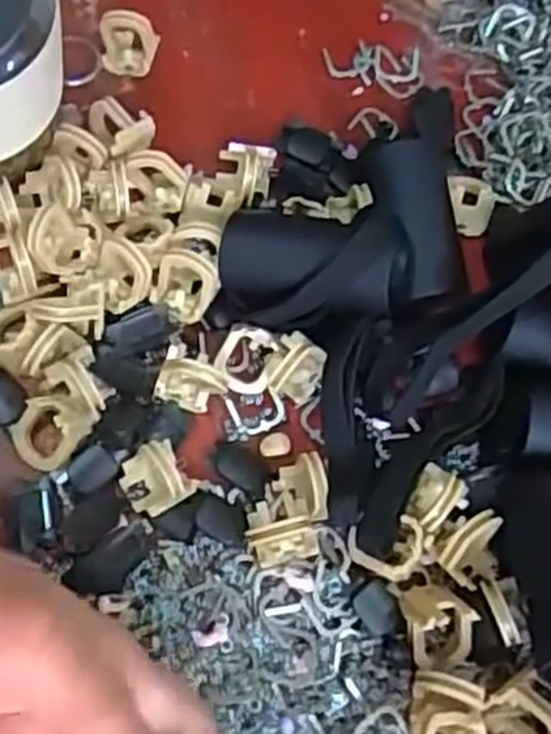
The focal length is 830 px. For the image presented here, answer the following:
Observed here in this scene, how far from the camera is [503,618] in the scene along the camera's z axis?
0.925 ft

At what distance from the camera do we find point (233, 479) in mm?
295

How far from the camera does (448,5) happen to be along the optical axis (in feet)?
1.228

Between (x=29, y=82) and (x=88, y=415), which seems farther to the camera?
(x=88, y=415)

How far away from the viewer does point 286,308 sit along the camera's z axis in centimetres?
28.9

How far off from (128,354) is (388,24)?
0.640 ft

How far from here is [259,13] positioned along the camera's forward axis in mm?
354

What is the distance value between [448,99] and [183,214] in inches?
5.24

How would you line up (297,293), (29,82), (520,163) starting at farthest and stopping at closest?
(520,163) → (297,293) → (29,82)

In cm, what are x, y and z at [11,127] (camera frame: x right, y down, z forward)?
(-8.9, -8.1, 26.8)

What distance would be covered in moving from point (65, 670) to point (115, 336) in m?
0.135

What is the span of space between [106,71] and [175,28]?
0.039 m

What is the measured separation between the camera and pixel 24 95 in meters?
0.258

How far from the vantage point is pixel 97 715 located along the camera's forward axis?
0.184 meters

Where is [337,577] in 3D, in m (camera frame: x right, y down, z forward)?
(0.020, 0.071, 0.289)

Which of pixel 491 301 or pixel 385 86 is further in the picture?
pixel 385 86

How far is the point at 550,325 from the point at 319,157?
0.111 metres

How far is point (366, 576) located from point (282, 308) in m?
0.095

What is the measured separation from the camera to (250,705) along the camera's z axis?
271 millimetres

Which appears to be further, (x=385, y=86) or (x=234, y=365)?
(x=385, y=86)

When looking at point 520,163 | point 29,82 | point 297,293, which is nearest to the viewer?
point 29,82

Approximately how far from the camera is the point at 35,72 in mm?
255

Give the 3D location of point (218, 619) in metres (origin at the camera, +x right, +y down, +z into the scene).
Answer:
(-0.019, 0.083, 0.277)
